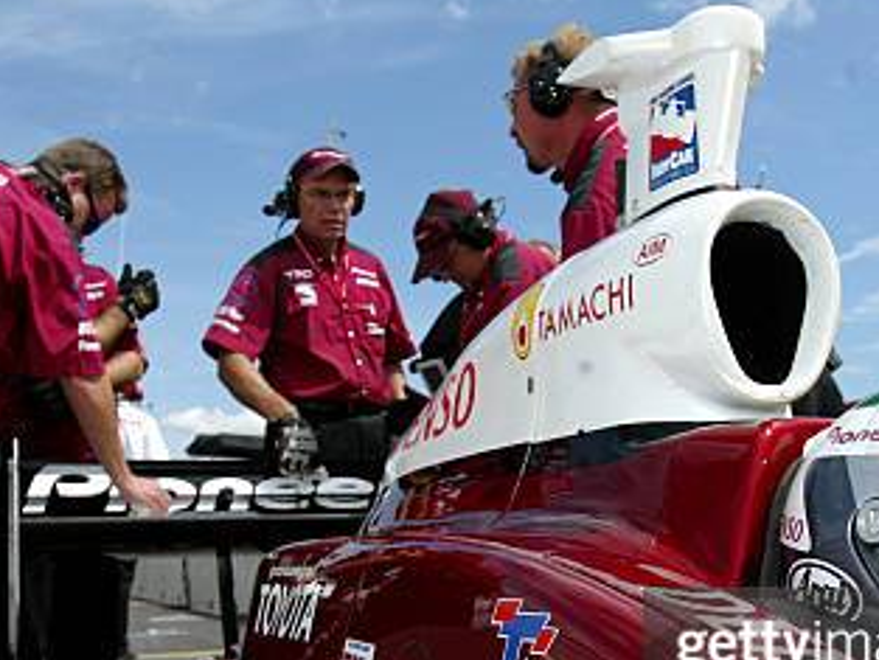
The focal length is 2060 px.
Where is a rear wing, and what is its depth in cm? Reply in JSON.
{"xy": [189, 523], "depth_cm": 439.0}
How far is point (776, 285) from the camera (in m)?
3.18
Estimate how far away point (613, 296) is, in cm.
313.7
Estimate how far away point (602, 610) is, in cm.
257.8
